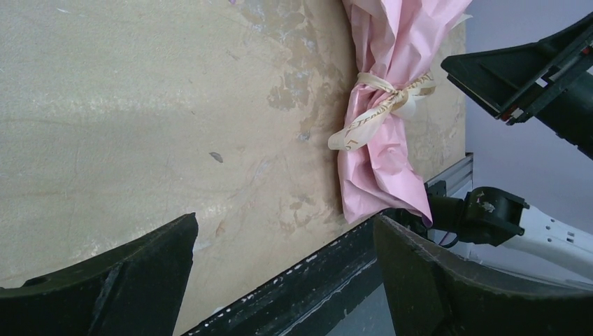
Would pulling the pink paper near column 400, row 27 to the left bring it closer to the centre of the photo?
yes

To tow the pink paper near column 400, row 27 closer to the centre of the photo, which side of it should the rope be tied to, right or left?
left

